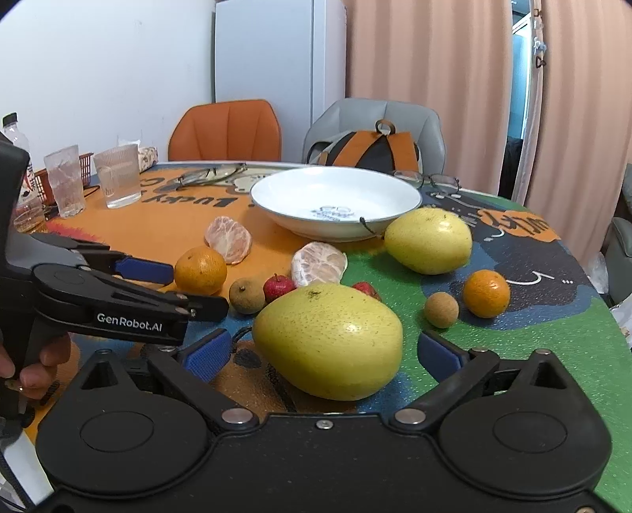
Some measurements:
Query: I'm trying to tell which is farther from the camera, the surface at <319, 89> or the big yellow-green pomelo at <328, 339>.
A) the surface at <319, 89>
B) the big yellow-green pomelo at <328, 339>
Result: A) the surface at <319, 89>
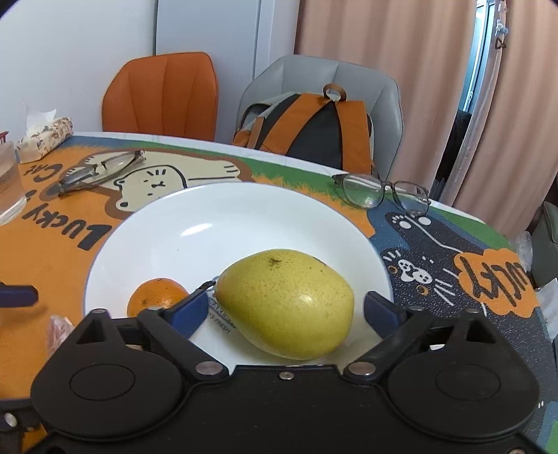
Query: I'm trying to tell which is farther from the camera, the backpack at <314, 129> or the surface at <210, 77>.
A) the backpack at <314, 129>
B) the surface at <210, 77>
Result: B) the surface at <210, 77>
